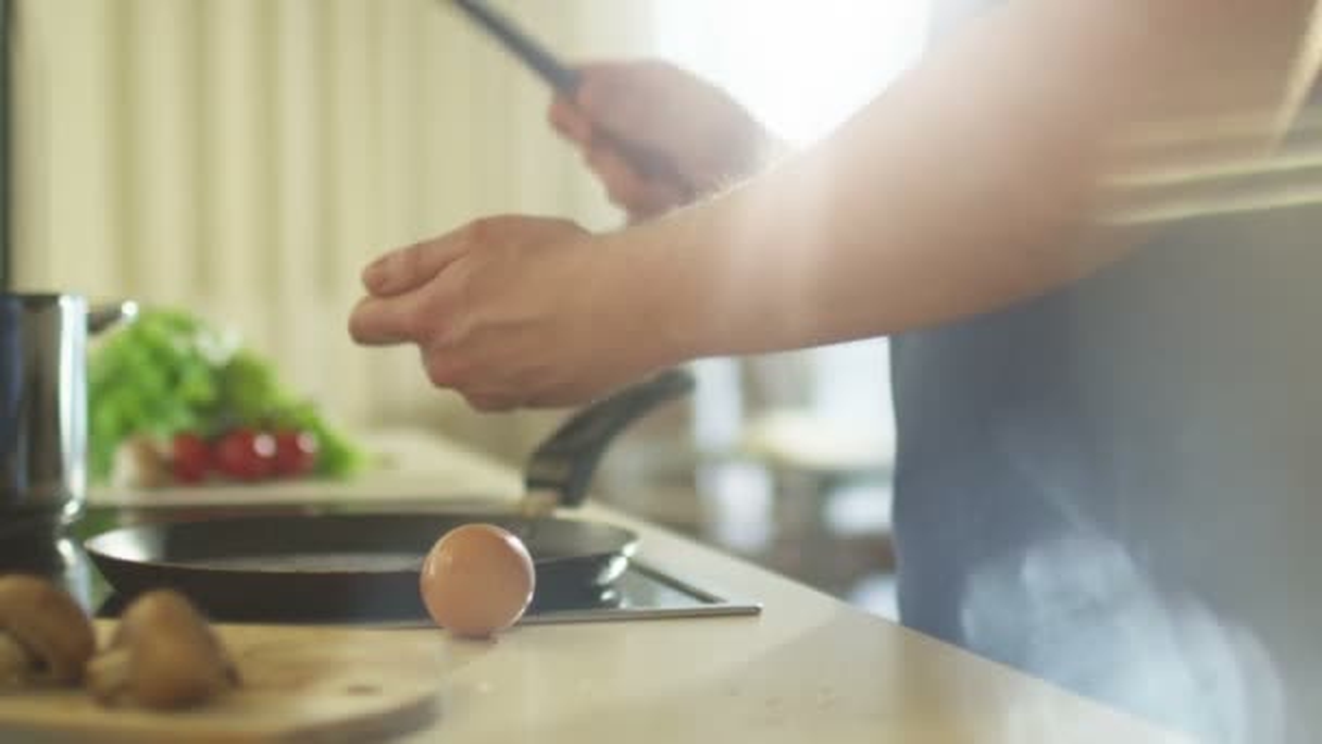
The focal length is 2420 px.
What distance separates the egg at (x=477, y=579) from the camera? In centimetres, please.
It's 96.6 cm away.
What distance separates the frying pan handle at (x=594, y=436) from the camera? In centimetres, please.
It's 135.4 cm away.
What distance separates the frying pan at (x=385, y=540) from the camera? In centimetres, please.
It's 121.4 cm away.
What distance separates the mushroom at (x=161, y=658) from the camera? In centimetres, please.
It's 80.6 cm away.
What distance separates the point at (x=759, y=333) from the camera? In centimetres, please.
It's 99.8 cm away.
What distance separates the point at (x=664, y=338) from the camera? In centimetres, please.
It's 99.6 cm away.
